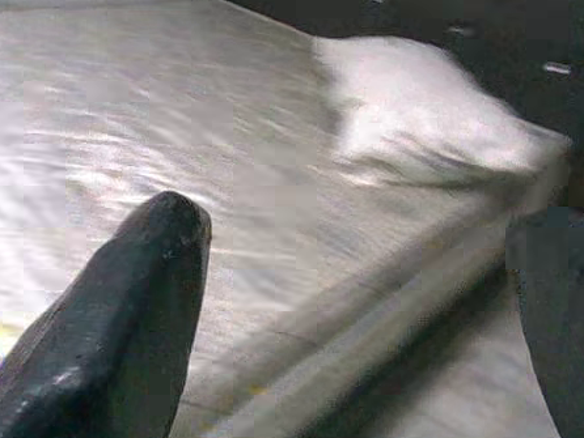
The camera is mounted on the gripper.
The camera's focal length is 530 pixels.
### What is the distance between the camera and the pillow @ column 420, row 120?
approx. 894 mm

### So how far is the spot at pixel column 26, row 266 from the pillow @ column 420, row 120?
approx. 630 mm

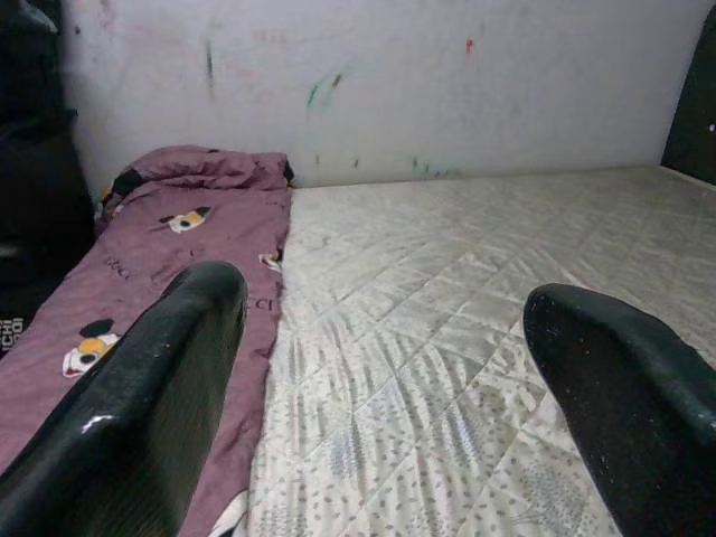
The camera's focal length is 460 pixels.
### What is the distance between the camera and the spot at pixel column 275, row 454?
approx. 534 mm

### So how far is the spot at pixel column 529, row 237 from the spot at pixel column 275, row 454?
approx. 758 mm

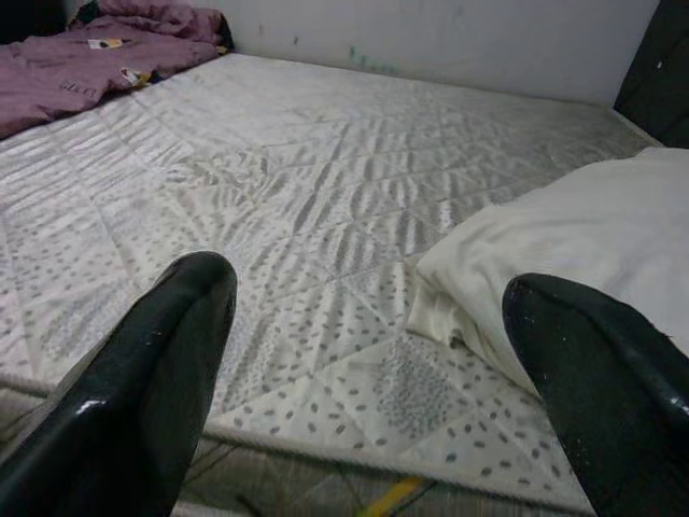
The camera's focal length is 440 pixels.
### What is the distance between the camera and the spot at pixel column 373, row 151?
approx. 837 mm

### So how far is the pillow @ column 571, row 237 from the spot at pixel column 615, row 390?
approx. 327 mm

